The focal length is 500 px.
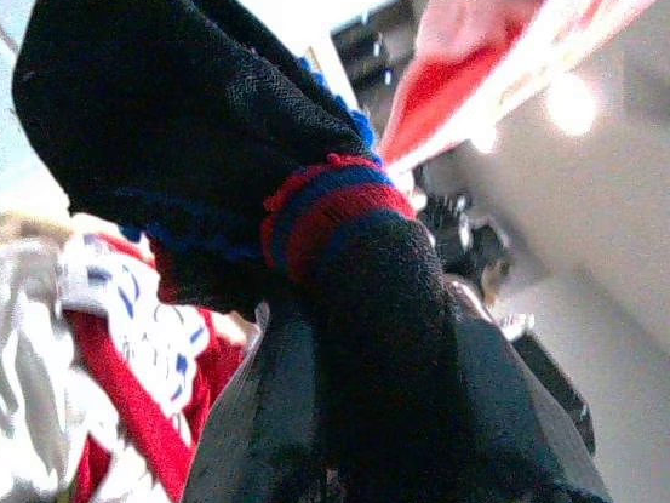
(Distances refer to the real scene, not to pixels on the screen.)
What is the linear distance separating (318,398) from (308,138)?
0.157 feet

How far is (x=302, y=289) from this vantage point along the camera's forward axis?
3.21 inches

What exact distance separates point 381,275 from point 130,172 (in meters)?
0.058

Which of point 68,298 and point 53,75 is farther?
point 68,298

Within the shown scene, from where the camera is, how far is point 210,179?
9.2 centimetres

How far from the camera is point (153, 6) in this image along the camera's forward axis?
0.083m

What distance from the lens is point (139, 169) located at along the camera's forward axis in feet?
0.316

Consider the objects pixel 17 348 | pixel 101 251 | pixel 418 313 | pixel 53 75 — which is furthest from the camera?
pixel 101 251

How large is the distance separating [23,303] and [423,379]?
269 mm

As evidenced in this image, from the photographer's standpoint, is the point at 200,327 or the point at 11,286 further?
the point at 200,327

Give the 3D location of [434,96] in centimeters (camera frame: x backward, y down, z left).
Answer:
(-33.5, -10.5, -6.7)

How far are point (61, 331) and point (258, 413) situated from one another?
9.88 inches

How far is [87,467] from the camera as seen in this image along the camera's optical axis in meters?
0.258

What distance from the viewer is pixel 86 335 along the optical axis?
27.5cm

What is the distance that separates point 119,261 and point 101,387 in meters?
0.084

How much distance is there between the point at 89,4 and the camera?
0.279 ft

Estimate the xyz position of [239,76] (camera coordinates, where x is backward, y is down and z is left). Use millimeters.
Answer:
(-86, -30, 17)

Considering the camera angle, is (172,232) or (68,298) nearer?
(172,232)

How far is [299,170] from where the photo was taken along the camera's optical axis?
0.087 metres

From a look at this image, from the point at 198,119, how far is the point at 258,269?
0.099 feet

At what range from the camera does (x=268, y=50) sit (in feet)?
0.303

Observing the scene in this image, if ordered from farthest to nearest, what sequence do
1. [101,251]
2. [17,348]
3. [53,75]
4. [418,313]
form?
[101,251] > [17,348] > [53,75] > [418,313]

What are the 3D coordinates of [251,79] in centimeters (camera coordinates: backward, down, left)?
(-8.7, -3.0, 1.5)
